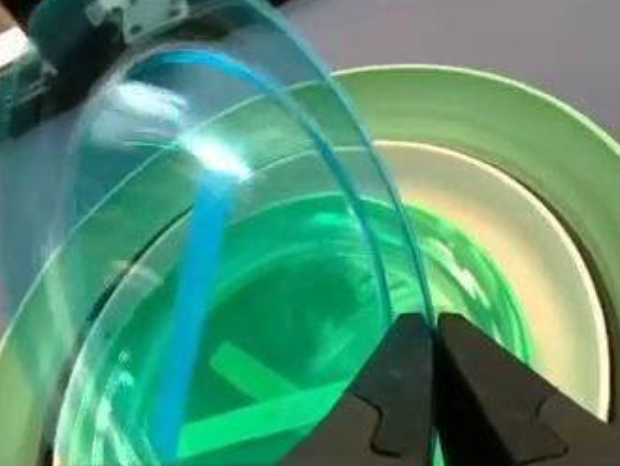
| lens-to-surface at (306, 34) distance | 42.0 cm. |
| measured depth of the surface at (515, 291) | 19.2 cm. |
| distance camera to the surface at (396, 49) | 36.5 cm. |
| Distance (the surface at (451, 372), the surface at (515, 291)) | 11.7 cm. |
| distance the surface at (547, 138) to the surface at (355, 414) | 18.5 cm. |
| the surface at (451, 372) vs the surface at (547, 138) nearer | The surface at (451, 372). |
